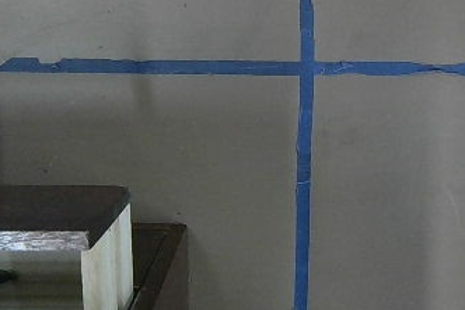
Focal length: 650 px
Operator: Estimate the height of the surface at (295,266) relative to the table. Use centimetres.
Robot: Around 0.0 cm
